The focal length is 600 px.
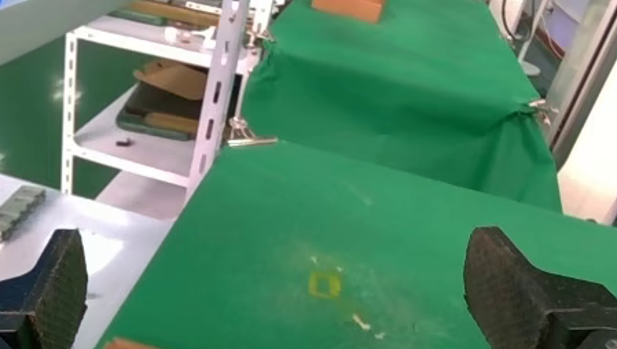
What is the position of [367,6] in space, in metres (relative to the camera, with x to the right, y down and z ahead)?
(0.161, -0.477, 1.764)

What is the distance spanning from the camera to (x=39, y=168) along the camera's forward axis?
207.3cm

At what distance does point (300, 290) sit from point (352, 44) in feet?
3.383

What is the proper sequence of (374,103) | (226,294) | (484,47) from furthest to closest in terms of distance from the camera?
(484,47)
(374,103)
(226,294)

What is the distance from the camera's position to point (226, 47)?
71.4 cm

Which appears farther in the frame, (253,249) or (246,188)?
(246,188)

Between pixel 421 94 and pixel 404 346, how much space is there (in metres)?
0.924

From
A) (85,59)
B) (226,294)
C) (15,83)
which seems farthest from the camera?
(85,59)

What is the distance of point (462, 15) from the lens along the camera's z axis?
6.718 feet

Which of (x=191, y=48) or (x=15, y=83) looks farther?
(x=15, y=83)

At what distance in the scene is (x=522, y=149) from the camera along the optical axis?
135.4 cm

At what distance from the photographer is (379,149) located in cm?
146.9

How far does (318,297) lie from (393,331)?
0.250 feet

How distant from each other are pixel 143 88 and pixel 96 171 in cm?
36.1

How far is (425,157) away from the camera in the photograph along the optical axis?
1.464 m

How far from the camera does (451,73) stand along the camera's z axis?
148.7 cm

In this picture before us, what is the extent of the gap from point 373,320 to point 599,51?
1521mm

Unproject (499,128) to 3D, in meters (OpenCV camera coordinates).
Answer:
(0.415, -0.099, 1.390)

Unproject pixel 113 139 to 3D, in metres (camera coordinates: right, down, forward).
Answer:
(-0.599, -0.108, 1.784)

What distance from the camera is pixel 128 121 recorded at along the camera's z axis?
73.55 inches

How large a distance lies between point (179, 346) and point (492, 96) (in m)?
1.102

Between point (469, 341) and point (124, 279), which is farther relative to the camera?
point (124, 279)

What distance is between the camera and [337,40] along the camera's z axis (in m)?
1.509
